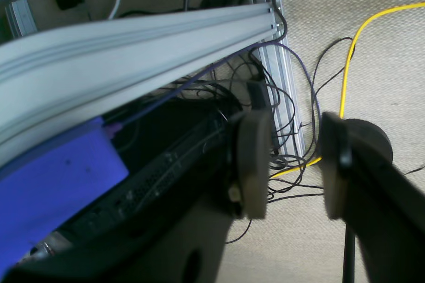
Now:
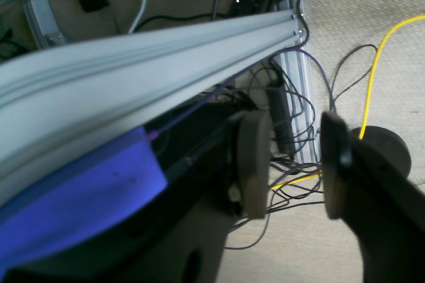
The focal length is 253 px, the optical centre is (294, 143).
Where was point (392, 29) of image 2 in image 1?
[367, 21]
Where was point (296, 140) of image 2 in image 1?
[280, 134]
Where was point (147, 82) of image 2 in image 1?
[101, 73]
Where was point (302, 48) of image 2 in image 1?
[281, 41]
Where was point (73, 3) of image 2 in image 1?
[49, 1]
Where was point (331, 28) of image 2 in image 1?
[309, 21]
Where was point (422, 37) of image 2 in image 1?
[397, 29]
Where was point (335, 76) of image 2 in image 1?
[316, 69]
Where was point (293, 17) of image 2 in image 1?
[269, 11]
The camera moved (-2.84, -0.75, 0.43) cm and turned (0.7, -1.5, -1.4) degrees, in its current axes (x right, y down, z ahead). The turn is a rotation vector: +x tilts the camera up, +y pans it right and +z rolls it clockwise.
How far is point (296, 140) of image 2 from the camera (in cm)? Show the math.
In image 1: (280, 134)
Lens distortion: small
With the camera's turn undone = (280, 134) rotated by (-0.7, 1.5, 1.4) degrees = (287, 137)
Shift in x = 287 − 296 = -9 px, too small to triangulate
Depth by eye ≈ 69.2 cm
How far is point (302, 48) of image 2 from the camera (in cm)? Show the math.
In image 1: (281, 41)
Lens distortion: small
With the camera's turn undone = (281, 41) rotated by (-0.7, 1.5, 1.4) degrees = (290, 44)
Shift in x = 290 − 302 = -12 px
Pixels from centre = 290 − 294 = -4 px
Depth = (focal length × move right − pixels from centre × move ahead) / shift = (253 × (-2.84) − (-4) × 0.43) / (-12) = (-718.52 − (-1.72)) / (-12) = -716.8 / (-12) = 59.7 cm
